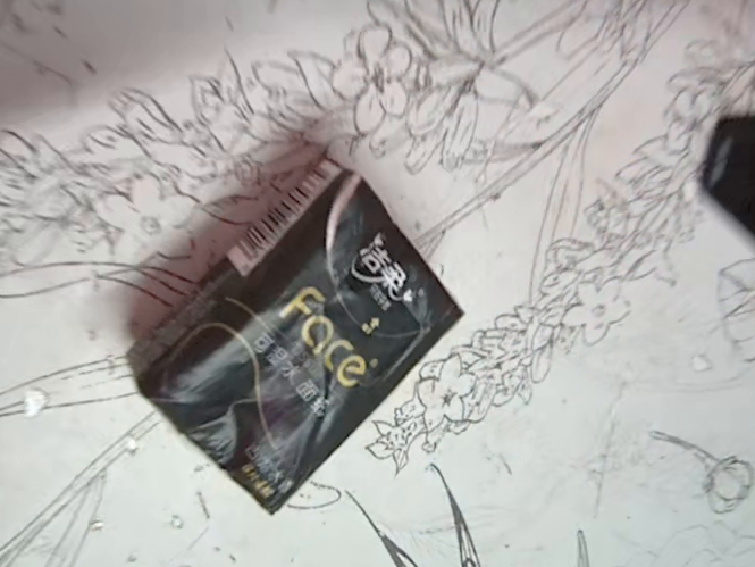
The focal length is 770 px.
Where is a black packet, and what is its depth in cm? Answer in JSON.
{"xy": [323, 310], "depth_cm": 16.4}
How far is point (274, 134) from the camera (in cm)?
17.6
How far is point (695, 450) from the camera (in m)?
0.249
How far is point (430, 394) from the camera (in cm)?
20.8
